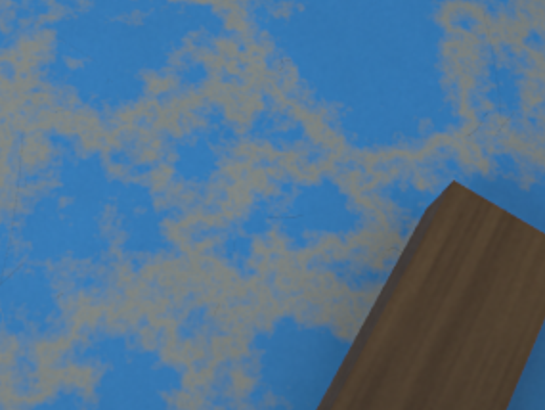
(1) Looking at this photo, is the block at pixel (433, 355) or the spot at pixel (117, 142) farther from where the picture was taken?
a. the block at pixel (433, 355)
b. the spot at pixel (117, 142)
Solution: b
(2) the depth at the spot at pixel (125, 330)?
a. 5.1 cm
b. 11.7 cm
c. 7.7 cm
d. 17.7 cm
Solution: d
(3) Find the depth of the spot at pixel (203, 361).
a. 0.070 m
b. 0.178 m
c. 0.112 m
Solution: b
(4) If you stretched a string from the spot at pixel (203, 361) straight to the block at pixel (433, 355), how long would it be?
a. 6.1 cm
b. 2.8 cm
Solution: a
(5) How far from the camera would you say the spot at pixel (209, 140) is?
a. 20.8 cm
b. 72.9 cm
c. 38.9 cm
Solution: a
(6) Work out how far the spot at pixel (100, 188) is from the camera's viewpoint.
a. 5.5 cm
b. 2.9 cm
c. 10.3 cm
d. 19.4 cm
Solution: d
